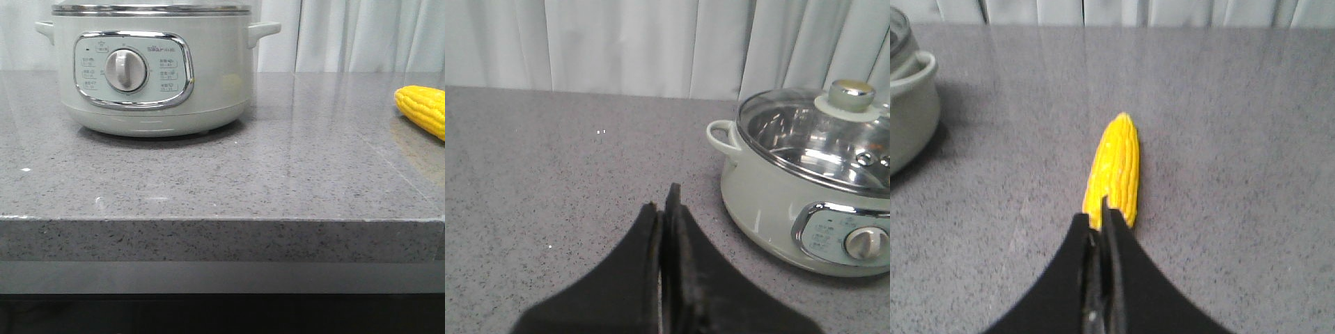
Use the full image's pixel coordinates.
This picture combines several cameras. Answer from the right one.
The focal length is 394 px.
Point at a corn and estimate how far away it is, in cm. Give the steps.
Pixel: (1115, 167)
Endpoints: (1091, 170), (1139, 173)
Apparent span = √((1139 − 1091)² + (173 − 170)²) = 48 px
Real span ≈ 5.0 cm
Depth = focal length × real span ÷ apparent span = 394 × 5.0 ÷ 48 = 41.0 cm
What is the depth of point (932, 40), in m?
0.730
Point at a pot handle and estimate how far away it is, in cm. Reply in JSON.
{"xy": [905, 79], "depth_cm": 38.3}
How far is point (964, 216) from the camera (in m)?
0.406
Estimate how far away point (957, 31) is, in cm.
76.4
